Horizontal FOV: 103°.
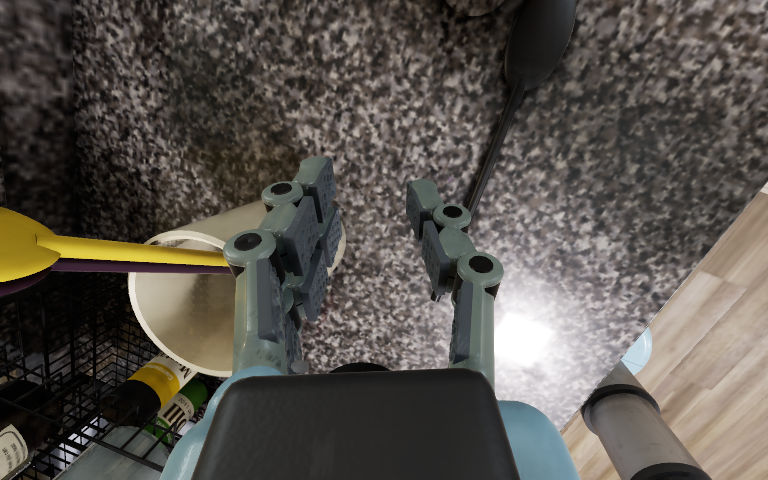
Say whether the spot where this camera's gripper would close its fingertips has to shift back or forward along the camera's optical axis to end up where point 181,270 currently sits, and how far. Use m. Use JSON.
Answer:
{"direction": "forward", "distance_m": 0.054}

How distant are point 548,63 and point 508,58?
3.0 cm

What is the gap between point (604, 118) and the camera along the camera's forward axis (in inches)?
10.00

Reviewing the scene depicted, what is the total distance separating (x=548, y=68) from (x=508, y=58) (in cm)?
3.2

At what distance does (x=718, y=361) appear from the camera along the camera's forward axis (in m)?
1.236

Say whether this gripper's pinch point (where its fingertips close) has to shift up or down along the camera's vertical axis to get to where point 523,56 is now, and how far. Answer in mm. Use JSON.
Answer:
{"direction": "up", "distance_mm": 128}

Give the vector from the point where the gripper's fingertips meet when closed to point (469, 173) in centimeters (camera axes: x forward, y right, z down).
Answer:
(14.0, 8.5, -4.6)

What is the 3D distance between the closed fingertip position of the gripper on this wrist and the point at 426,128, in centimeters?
16.4

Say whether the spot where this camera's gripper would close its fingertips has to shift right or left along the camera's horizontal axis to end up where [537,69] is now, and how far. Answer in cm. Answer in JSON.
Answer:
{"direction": "right", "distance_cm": 12.6}

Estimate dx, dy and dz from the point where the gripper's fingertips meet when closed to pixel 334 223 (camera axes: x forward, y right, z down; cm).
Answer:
(0.2, -1.8, 0.8)

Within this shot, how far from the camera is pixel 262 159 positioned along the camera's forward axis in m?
0.312

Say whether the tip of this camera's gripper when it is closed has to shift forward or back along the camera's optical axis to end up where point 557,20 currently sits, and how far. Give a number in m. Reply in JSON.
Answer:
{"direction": "forward", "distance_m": 0.085}

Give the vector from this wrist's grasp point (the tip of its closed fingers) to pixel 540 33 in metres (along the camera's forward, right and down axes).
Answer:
(0.089, 0.124, -0.141)

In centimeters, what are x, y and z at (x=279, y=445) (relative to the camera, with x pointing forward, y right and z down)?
(3.0, -1.0, 2.0)

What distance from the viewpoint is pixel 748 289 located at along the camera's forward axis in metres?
1.132

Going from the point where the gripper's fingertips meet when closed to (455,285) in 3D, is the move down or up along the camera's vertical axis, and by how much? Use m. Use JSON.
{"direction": "down", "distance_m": 0.031}

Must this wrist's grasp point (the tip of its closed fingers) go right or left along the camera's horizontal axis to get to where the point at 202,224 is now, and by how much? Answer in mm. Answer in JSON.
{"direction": "left", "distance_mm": 106}

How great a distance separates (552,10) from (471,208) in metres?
0.158

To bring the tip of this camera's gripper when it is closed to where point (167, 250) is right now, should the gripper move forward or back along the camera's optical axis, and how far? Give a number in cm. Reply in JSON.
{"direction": "forward", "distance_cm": 3.8}

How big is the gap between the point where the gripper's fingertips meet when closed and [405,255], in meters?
0.181
